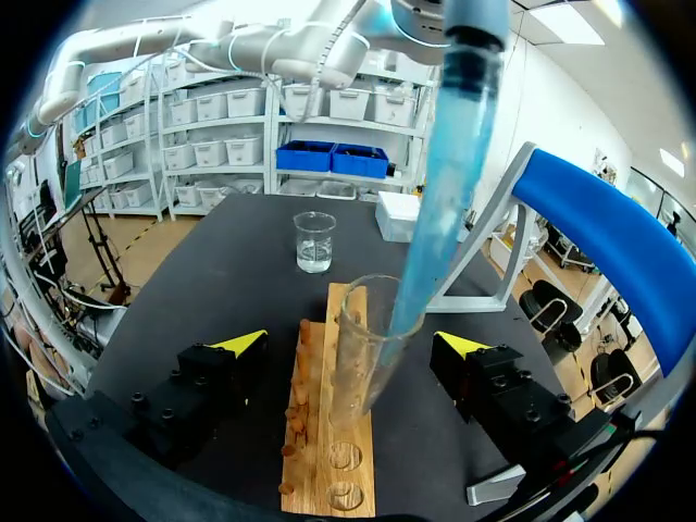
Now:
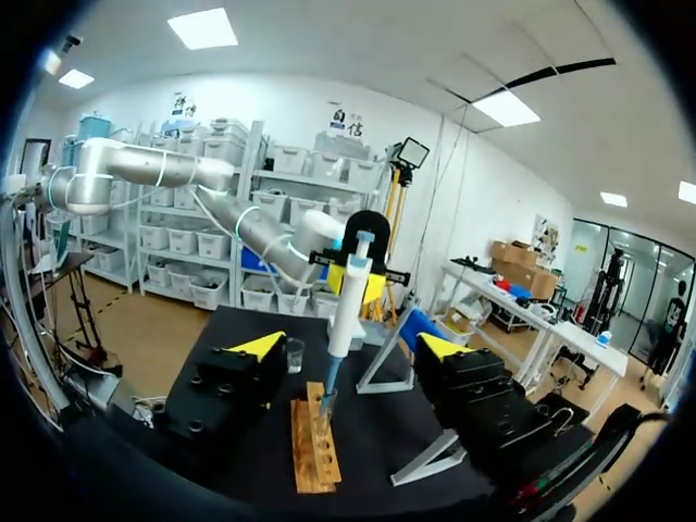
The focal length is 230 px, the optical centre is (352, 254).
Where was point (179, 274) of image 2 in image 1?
[209, 188]
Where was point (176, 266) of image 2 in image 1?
[206, 182]
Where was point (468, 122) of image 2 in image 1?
[525, 31]
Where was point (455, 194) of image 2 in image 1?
[515, 102]
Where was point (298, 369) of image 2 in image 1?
[325, 266]
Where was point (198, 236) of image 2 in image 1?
[227, 144]
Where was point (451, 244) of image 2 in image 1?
[511, 156]
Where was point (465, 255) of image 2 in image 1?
hidden
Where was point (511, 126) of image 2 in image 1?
[573, 44]
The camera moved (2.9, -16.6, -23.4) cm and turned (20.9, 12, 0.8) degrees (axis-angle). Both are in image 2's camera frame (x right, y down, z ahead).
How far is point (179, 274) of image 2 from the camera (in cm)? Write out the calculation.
In image 1: (209, 188)
Lens distortion: too large to triangulate
Depth ≈ 172.5 cm
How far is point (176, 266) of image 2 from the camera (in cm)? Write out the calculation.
In image 1: (206, 182)
Lens distortion: too large to triangulate
Depth ≈ 184.3 cm
